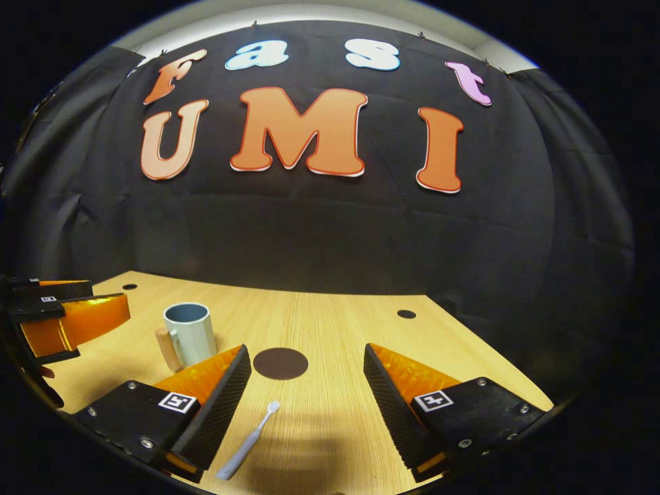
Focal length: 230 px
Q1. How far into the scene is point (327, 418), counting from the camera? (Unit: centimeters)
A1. I'd say 19.2 cm.

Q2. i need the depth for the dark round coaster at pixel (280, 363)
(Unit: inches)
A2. I'd say 11.7 in.

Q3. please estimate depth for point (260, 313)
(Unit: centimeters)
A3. About 46.1 cm.

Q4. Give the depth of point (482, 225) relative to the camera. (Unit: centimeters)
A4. Looks like 58.9 cm.

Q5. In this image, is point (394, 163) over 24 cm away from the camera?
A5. yes

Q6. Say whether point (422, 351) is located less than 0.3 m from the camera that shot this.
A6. no

